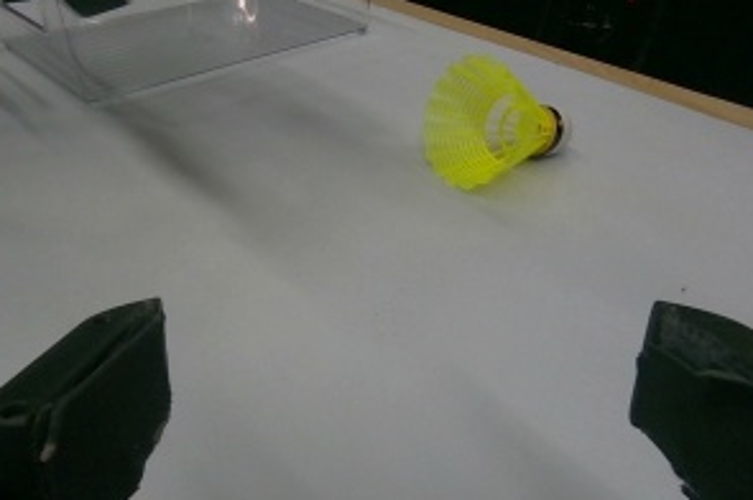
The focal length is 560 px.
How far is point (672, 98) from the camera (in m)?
0.380
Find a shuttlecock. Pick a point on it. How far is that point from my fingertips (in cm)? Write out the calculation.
Where the fingertips would meet: pixel (387, 330), depth: about 11.2 cm
Shuttlecock: pixel (486, 123), depth: about 28.2 cm
Forward = object depth - fingertip depth = 28.2 - 11.2 = 17.0 cm
Right of the fingertips: about 6.4 cm
Down from the fingertips: about -9.5 cm
Total distance = sqrt(forward^2 + right^2 + down^2) = sqrt(17.0^2 + 6.4^2 + (-9.5)^2) = 20.5 cm
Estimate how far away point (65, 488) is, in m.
0.065
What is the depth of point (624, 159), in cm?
31.6
